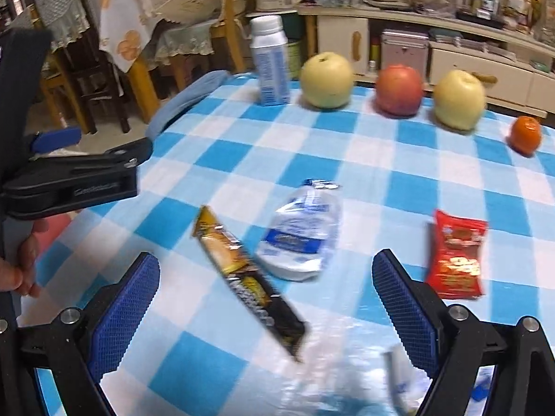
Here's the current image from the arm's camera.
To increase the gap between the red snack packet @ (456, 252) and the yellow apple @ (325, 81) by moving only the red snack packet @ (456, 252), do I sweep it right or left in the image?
right
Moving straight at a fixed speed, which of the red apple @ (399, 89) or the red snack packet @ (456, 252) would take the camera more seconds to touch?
the red apple
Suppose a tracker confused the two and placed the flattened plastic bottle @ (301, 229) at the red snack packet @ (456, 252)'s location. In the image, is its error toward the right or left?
right
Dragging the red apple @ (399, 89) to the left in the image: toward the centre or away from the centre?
toward the centre
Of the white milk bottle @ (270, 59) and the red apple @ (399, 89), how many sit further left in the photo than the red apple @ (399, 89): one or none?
one
